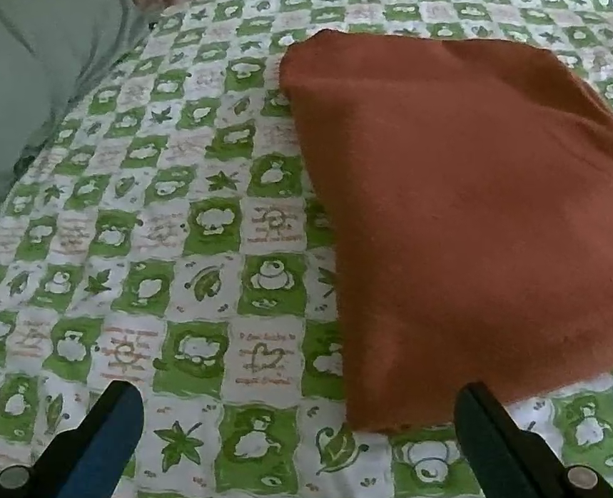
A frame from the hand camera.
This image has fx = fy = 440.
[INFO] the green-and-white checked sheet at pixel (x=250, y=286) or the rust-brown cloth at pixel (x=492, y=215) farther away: The green-and-white checked sheet.
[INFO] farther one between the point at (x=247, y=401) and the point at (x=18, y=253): The point at (x=18, y=253).
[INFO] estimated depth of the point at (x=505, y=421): 9.1 centimetres.
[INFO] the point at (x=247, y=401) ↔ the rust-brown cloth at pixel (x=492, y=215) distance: 15.5 centimetres.
